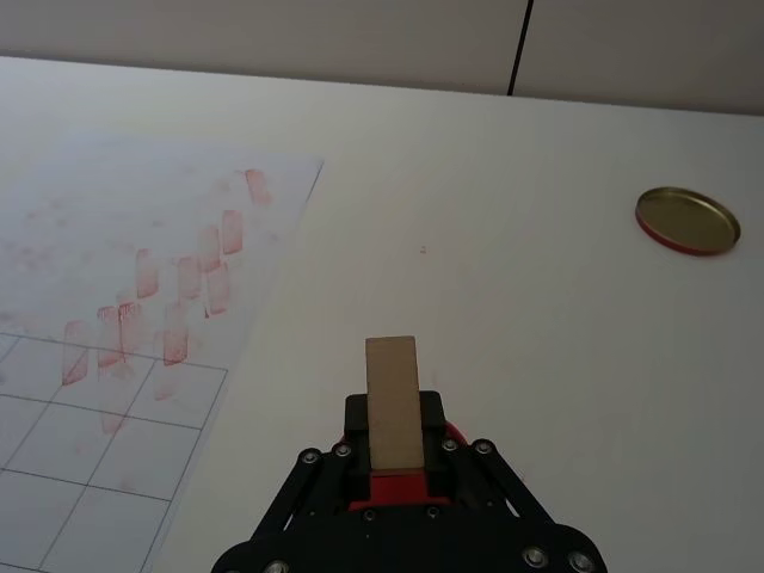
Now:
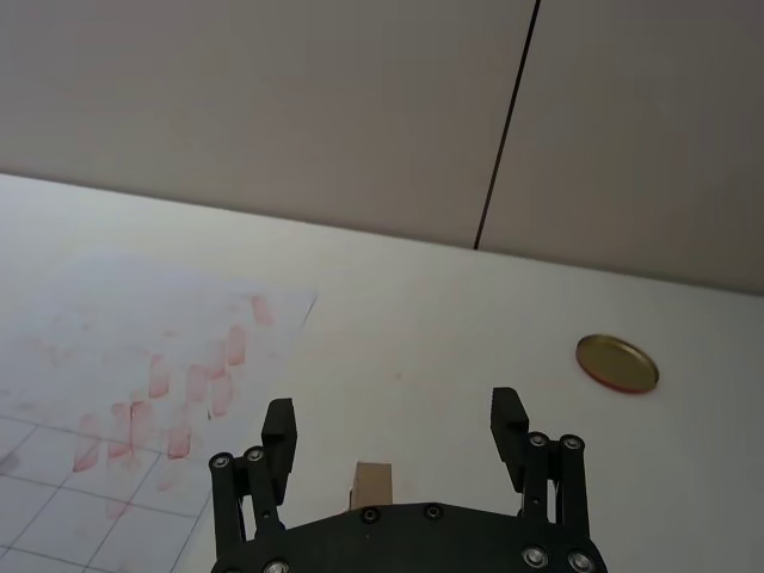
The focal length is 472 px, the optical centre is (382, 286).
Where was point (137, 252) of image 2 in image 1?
[108, 132]
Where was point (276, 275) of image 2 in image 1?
[271, 145]
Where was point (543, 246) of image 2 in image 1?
[595, 84]
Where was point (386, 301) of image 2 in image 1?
[403, 166]
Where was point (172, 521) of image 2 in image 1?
[175, 431]
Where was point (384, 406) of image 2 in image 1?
[408, 289]
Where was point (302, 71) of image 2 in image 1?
out of view
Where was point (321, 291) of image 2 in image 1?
[326, 161]
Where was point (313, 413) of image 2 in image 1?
[325, 303]
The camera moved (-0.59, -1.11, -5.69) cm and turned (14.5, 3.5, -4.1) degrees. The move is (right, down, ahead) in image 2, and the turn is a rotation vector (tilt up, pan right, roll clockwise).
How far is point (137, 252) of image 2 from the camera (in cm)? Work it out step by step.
Match in image 1: (108, 132)
Lens distortion: small
Corrected for the turn = (108, 132) rotated by (-14.5, -3.5, 4.1) degrees = (92, 234)
Shift in x = 92 - 137 = -45 px
Pixels from centre = 92 - 382 = -290 px
Depth = (focal length * move right - pixels from centre * move ahead) / shift = (472 * (-0.59) - (-290) * (-5.69)) / (-45) = (-278.48 - 1650.1) / (-45) = -1928.58 / (-45) = 42.9 cm
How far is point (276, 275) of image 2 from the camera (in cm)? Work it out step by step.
Match in image 1: (271, 145)
Lens distortion: small
Corrected for the turn = (271, 145) rotated by (-14.5, -3.5, 4.1) degrees = (252, 259)
Shift in x = 252 - 276 = -24 px
Pixels from centre = 252 - 382 = -130 px
Depth = (focal length * move right - pixels from centre * move ahead) / shift = (472 * (-0.59) - (-130) * (-5.69)) / (-24) = (-278.48 - 739.7) / (-24) = -1018.18 / (-24) = 42.4 cm
